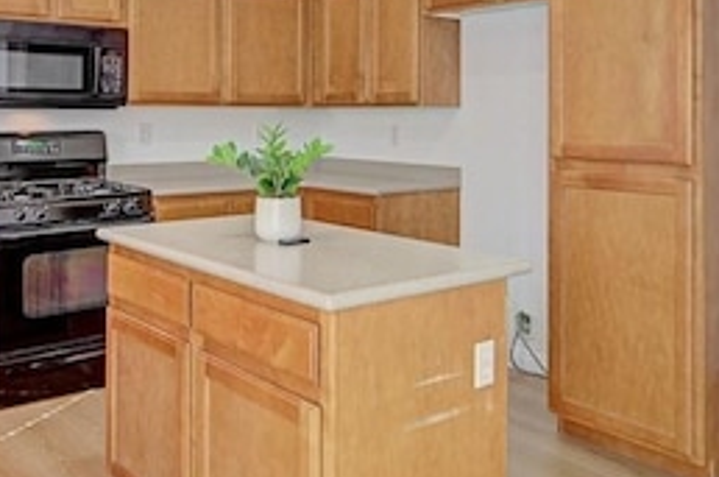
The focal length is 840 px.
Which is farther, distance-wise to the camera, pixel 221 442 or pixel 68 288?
pixel 68 288

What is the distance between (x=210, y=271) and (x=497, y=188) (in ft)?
8.62

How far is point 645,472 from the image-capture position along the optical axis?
3.36 metres

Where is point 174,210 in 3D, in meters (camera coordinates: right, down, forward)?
(-0.97, -0.15, 4.31)

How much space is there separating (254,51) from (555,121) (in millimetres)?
2107

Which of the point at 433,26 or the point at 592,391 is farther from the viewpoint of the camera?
the point at 433,26

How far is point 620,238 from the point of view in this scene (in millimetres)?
3345

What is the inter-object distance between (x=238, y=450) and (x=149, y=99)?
2681 millimetres

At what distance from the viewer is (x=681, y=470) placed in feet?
10.8

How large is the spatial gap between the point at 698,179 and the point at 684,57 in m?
0.43

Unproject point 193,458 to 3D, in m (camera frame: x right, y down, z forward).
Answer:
(-0.48, 0.60, 2.45)

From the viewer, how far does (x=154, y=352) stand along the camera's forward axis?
2598 millimetres

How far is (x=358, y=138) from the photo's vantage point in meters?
5.42

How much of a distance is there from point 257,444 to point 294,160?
0.80 meters

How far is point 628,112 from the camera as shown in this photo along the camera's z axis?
3.22 m

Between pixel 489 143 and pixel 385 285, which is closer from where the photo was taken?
pixel 385 285

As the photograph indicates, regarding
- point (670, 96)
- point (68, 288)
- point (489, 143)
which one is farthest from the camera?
point (489, 143)

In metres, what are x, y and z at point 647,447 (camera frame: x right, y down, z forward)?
(1.05, 0.74, 3.38)

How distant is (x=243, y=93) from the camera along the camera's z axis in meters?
4.89

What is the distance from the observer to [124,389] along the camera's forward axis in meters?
2.80

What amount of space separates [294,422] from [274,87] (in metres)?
3.26

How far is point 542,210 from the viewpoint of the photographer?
4390 mm

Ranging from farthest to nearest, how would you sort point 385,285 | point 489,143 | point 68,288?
point 489,143 → point 68,288 → point 385,285
